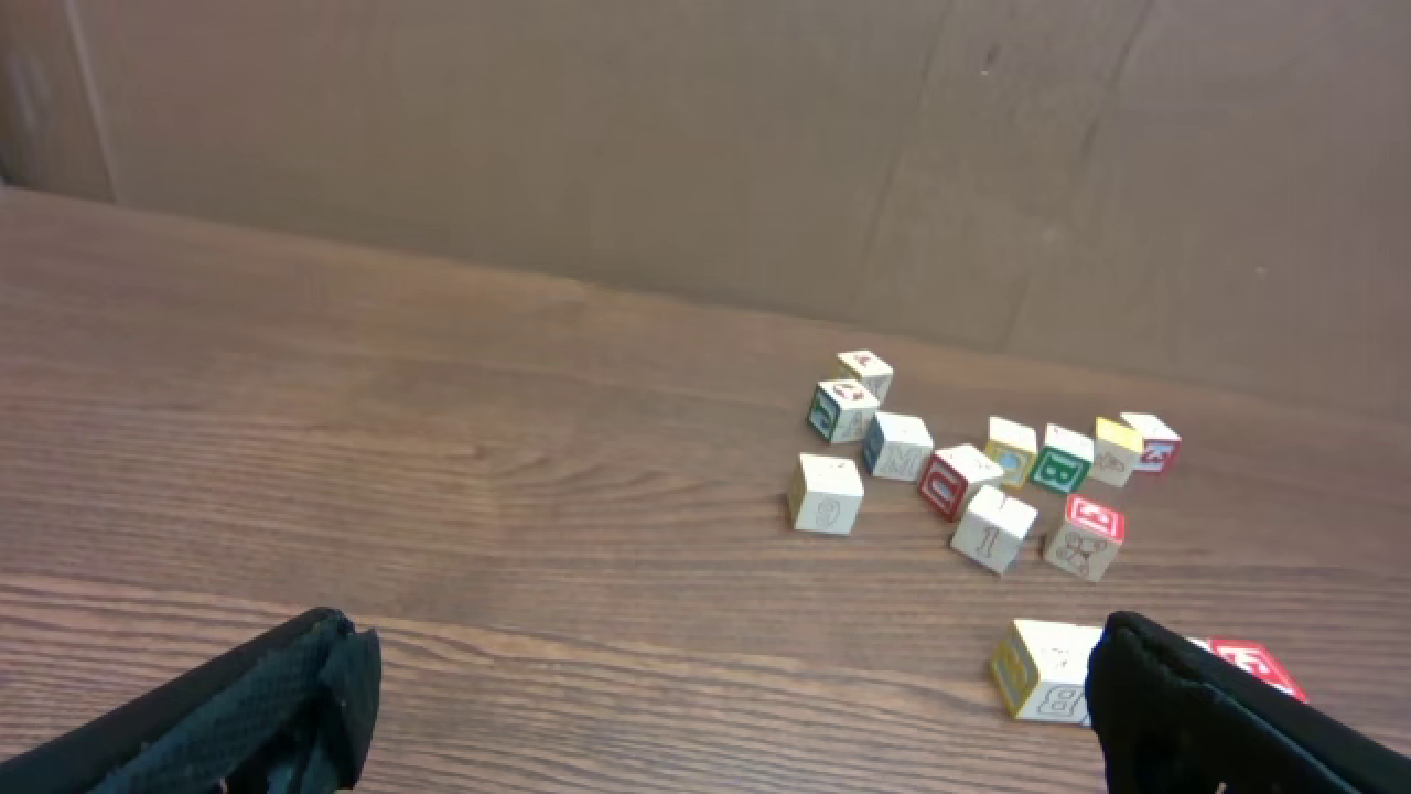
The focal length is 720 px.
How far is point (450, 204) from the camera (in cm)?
58.7
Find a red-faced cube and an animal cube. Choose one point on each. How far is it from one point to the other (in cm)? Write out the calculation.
Red-faced cube: pixel (962, 470), depth ~ 39.8 cm
Animal cube: pixel (825, 488), depth ~ 36.2 cm
Offset in the image plane ~ 8.2 cm
Depth offset = 39.8 - 36.2 = 3.6 cm
Straight-line distance = sqrt(offset in the image plane**2 + depth offset**2) = sqrt(8.2**2 + 3.6**2) = 9.0 cm
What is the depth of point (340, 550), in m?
0.309
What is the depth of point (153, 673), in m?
0.246
